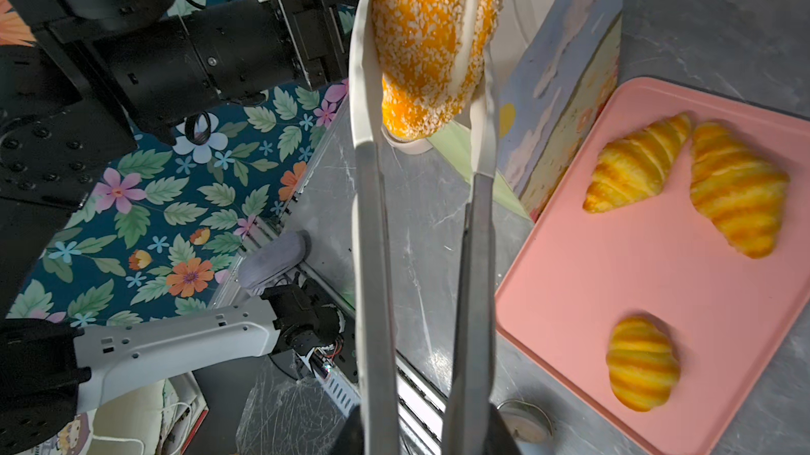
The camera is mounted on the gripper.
[request] Which way should the gripper drift, right or left, to steer clear of the pink tray at pixel column 598, row 268?
[reply] Left.
[request] After a vertical flip of this frame, where would the ridged croissant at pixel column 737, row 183 appear: right or left?
[reply] Right.
[request] Relative to the ridged croissant, which way, left or right in the camera view, is the gripper's sideways misalignment?
[reply] Left.
